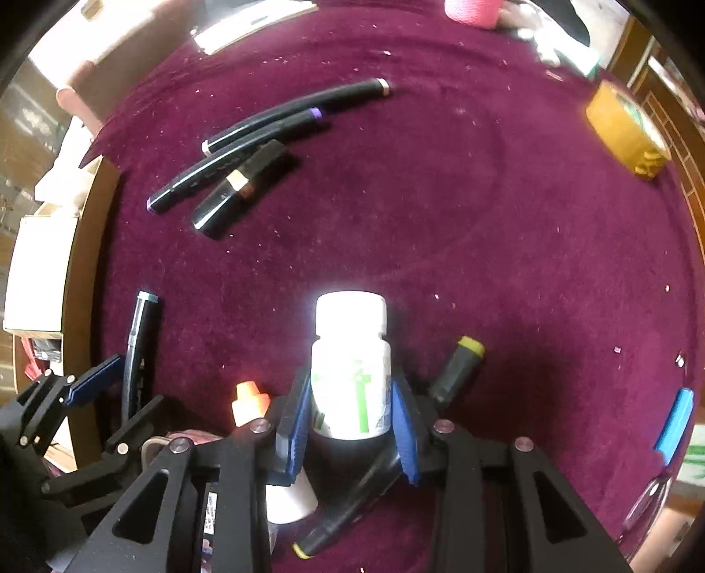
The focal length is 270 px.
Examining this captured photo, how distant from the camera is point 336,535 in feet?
0.316

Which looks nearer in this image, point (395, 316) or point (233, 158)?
point (395, 316)

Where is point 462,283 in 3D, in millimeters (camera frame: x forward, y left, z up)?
(132, -59, 10)

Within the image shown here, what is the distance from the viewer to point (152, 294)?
15.4 centimetres

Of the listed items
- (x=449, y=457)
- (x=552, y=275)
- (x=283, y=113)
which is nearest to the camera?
(x=449, y=457)

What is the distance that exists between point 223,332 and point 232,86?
0.255m

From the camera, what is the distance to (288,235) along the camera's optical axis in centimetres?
14.9

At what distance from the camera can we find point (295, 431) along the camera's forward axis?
7.5 centimetres

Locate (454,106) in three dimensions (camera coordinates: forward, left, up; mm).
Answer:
(158, -83, 153)

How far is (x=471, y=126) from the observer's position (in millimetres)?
152

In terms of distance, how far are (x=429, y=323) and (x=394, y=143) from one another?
0.389ft

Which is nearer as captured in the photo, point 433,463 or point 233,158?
point 433,463

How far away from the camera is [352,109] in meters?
0.166

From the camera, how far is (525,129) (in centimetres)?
14.8

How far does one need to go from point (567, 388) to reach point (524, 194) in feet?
0.405

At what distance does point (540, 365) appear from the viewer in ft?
0.388

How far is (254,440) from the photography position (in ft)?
0.223

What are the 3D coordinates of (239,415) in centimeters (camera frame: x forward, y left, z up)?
(11.6, 5.3, -5.5)

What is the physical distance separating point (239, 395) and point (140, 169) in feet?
0.818

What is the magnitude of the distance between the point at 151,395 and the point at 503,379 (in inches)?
8.55

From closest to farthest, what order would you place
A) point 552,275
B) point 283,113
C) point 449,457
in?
point 449,457
point 552,275
point 283,113
